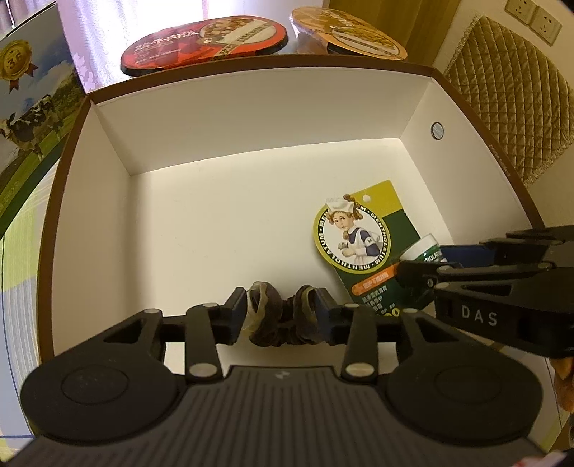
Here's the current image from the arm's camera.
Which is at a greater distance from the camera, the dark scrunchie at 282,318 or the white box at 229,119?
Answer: The white box.
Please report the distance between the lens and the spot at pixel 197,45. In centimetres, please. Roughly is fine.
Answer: 24cm.
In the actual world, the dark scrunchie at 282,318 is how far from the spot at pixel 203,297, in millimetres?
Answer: 76mm.
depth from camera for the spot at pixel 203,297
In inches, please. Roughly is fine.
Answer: 8in.
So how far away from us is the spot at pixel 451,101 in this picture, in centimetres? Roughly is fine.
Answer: 21cm.
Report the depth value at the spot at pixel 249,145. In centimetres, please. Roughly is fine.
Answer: 27cm.
